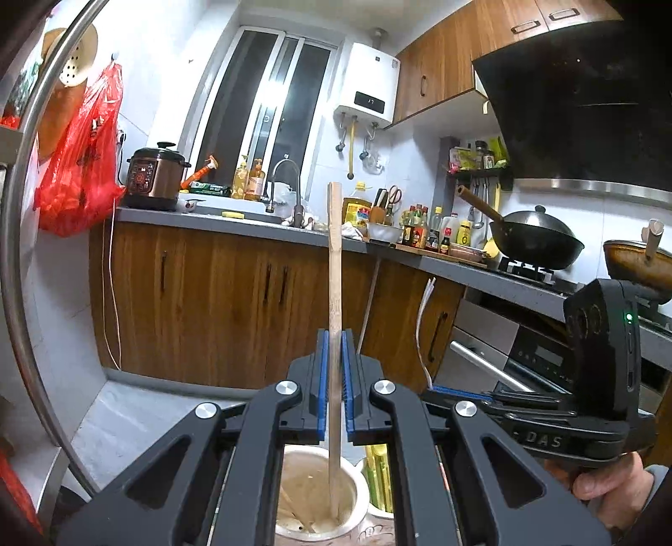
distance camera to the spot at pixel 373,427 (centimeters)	6.6
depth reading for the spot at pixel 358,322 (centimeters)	109.9
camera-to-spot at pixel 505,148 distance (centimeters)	89.9
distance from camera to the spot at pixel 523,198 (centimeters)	91.2
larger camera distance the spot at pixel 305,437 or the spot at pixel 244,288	spot at pixel 244,288
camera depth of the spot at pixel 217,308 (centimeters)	90.1
